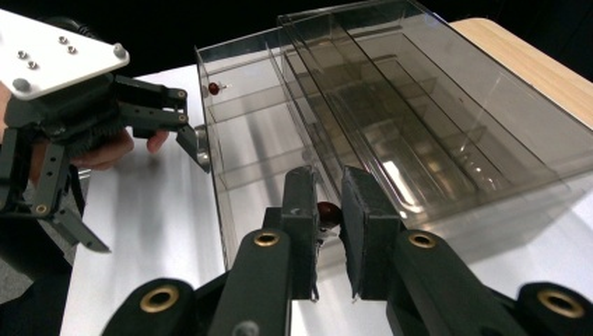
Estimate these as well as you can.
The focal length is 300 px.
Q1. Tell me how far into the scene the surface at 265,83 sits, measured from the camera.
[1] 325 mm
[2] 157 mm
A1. [1]

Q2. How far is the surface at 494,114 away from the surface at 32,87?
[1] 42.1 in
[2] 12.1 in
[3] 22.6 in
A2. [2]

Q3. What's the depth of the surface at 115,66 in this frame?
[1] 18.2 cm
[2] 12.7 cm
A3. [1]

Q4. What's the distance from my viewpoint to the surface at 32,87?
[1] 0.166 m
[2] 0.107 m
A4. [1]

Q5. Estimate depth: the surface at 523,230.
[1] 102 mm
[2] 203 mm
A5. [2]

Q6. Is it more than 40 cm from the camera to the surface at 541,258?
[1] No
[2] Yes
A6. [1]

